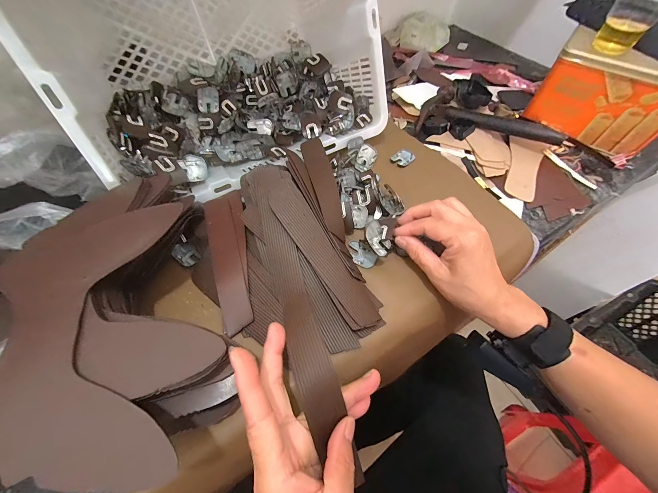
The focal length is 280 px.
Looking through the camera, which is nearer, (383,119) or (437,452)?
(383,119)

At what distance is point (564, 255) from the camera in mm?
809

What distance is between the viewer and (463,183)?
0.424 m

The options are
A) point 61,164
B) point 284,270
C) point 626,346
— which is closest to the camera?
point 284,270

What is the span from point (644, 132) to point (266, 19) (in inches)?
24.46

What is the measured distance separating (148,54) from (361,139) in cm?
33.5

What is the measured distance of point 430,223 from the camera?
283 millimetres

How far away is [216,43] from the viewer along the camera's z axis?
44.0cm

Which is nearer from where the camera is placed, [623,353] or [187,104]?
[187,104]

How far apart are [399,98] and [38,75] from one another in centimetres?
51.9

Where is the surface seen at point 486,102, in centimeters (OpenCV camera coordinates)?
(28.2, -25.9, 49.6)

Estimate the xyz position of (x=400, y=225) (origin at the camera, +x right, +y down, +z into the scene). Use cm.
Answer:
(8.3, -2.5, 32.5)

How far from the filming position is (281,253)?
0.311 metres

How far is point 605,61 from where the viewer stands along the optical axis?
1.313 ft

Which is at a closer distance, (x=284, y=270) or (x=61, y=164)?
(x=284, y=270)

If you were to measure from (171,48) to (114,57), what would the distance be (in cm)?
7.7

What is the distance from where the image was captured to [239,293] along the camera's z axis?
0.989 feet

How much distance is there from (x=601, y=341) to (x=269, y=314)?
116.9 centimetres

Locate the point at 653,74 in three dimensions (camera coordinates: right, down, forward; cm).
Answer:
(44.3, -23.5, 37.8)

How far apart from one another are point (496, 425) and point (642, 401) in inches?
11.96

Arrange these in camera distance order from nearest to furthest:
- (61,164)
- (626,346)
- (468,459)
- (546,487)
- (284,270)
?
(284,270)
(61,164)
(468,459)
(546,487)
(626,346)

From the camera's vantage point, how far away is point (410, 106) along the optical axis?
54.6 cm

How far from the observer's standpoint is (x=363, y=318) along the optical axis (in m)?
0.284
